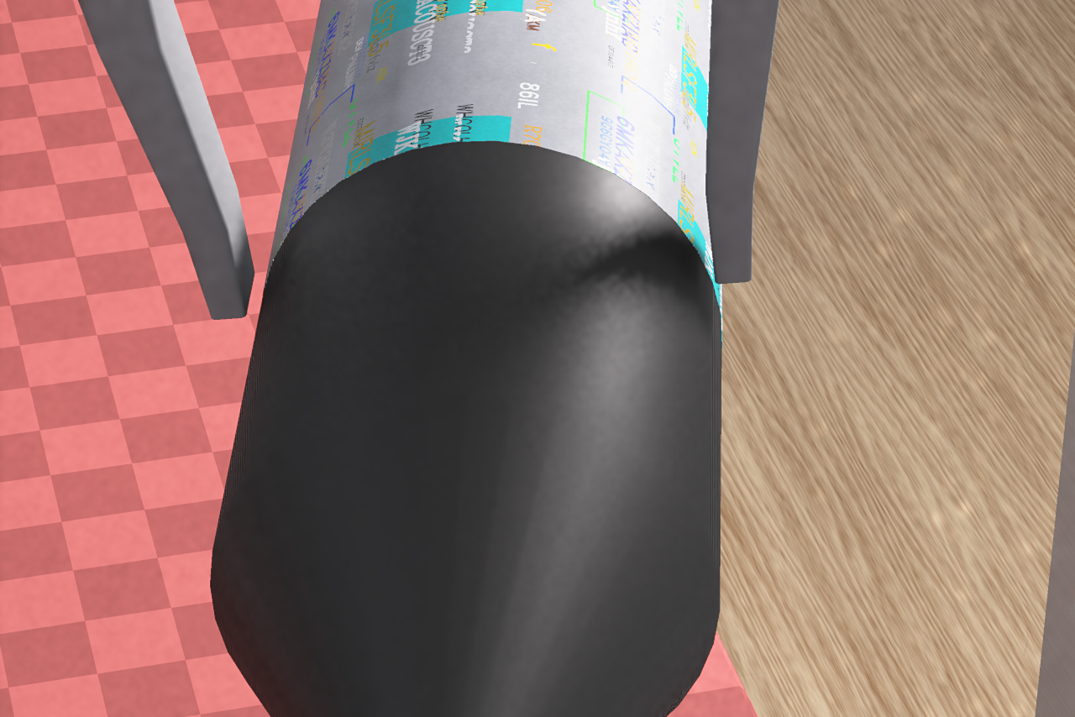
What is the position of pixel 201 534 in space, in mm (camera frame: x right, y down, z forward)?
(-101, 53, 1024)

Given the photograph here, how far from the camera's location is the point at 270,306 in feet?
2.041

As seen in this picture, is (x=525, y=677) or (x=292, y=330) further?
(x=292, y=330)

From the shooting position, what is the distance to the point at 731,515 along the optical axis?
234.6 cm

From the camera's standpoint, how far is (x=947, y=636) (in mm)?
2233

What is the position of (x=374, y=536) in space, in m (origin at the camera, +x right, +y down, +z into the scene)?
(-0.026, 0.029, 0.552)

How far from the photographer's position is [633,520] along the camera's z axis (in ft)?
1.844

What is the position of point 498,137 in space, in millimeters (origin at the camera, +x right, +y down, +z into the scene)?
(-7, -41, 624)

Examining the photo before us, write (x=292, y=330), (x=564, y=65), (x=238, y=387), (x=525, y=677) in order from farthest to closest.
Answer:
(x=238, y=387) > (x=564, y=65) > (x=292, y=330) > (x=525, y=677)

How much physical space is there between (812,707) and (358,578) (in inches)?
64.77

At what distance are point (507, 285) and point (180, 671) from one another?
40.7 centimetres

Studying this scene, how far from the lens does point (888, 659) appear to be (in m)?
2.213

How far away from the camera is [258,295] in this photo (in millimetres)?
1136

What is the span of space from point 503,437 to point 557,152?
0.276ft

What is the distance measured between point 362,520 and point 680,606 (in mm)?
57

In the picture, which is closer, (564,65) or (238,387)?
(564,65)

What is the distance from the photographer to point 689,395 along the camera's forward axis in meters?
0.596

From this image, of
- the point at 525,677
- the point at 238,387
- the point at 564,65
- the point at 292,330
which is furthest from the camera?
the point at 238,387

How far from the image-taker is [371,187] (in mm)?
620

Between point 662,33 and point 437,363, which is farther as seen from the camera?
point 662,33

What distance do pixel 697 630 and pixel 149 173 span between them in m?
0.656

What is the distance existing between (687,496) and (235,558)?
7.7 centimetres

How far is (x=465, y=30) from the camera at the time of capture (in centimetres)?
65.6
